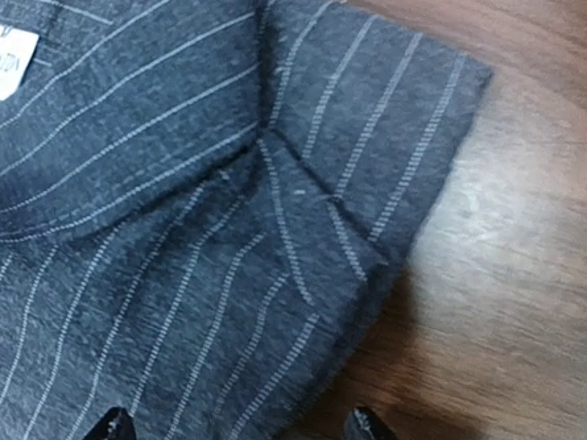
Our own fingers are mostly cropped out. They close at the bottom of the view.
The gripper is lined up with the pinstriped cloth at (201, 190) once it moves 9 mm to the left and 49 mm up.
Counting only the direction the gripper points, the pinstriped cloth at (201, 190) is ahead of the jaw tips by 27 mm.
